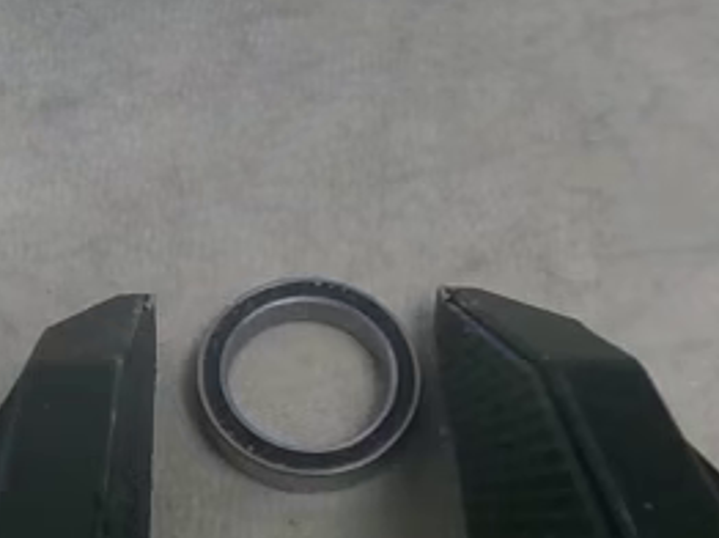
The range from the camera to the spot at pixel (445, 179) is 11.8 centimeters.
The z-distance from the camera to the spot at pixel (385, 536) is 9.6 centimeters.
The distance between the camera and the spot at pixel (166, 322) comes out to 10.4 centimeters.
The distance from the camera to the spot at pixel (56, 97) is 12.0 centimeters.
The range from the camera to the spot at pixel (259, 349) is 10.4 centimeters.
